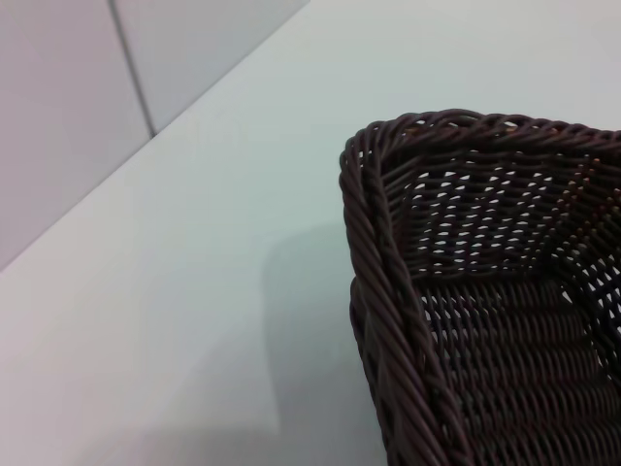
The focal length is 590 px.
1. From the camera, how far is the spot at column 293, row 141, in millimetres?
The spot at column 293, row 141 sits about 411 millimeters away.
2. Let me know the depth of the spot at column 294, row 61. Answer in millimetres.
Around 457 millimeters.
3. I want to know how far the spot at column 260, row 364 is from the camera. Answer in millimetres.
Estimated at 322 millimeters.
